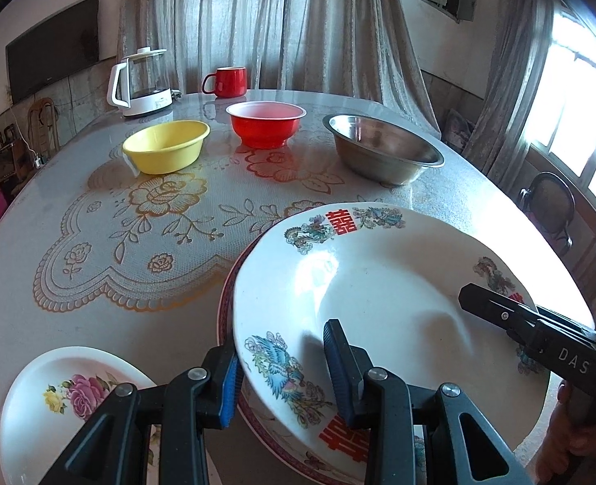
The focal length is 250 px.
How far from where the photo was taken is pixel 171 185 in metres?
0.251

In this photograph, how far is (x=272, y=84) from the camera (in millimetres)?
1565

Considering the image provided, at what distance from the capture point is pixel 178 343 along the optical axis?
13.1 centimetres

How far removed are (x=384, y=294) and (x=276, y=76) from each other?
6.092 ft

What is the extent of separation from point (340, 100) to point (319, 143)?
0.430m

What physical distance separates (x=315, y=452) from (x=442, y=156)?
0.353 m

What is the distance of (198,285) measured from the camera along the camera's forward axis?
16.4cm

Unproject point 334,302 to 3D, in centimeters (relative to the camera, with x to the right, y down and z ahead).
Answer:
(2.2, 3.5, 14.5)

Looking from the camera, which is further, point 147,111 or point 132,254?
point 147,111

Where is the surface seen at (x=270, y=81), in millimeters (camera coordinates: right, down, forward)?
(-180, -1182, 1547)

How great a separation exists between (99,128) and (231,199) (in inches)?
20.71

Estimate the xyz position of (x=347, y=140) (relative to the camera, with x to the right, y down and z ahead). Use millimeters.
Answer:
(57, -117, 268)

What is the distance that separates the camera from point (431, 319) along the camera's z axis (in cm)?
14.9

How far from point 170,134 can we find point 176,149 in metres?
0.096

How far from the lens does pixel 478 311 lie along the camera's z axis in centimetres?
12.5

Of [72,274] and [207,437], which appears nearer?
[207,437]

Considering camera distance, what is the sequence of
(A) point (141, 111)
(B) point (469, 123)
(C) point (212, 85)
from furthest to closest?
1. (B) point (469, 123)
2. (C) point (212, 85)
3. (A) point (141, 111)

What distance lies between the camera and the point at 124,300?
0.144m

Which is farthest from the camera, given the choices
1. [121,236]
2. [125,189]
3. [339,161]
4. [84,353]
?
[339,161]

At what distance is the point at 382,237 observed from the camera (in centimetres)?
17.8

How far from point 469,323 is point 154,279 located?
234 mm

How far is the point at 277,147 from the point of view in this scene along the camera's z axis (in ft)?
1.124

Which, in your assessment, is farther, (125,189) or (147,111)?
(147,111)
